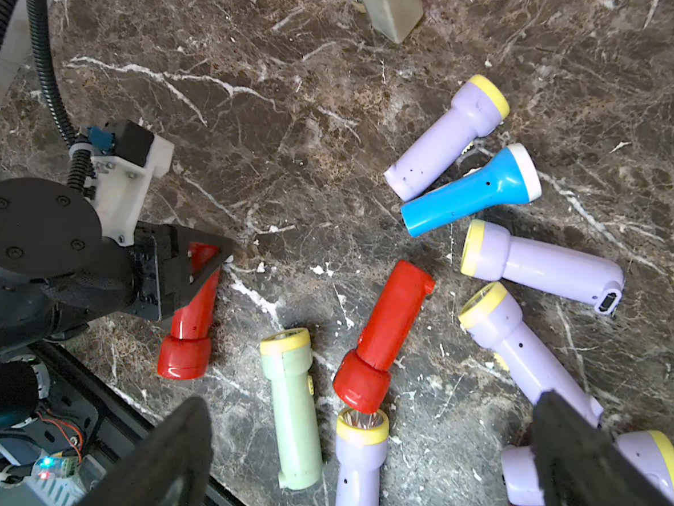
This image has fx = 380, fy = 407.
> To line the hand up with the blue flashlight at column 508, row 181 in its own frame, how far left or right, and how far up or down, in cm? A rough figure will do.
right by 11 centimeters and down by 4 centimeters
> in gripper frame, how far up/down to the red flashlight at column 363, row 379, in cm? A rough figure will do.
down by 18 centimeters
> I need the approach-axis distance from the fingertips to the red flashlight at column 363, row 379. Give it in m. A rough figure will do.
0.16 meters
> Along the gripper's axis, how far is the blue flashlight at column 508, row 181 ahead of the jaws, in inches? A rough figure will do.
9 inches
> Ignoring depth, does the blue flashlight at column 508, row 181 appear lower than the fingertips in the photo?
no
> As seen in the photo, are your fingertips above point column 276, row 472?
yes
